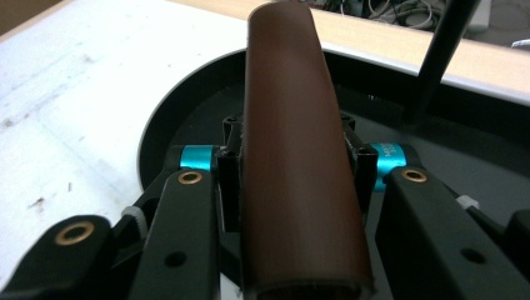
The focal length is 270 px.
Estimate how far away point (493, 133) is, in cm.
15.8
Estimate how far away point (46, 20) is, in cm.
38.6
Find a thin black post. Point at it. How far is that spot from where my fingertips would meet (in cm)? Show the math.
Where the fingertips would meet: at (286, 165), depth ≈ 11.2 cm
Thin black post: at (439, 56), depth ≈ 13.4 cm
Ahead = object depth − fingertip depth = 13.4 − 11.2 = 2.2 cm
Right of the fingertips ≈ 7.8 cm
Down from the fingertips ≈ -5.3 cm
Straight-line distance = √(ahead² + right² + down²) = √(2.2² + 7.8² + (-5.3)²) = 9.7 cm
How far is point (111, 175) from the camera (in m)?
0.197
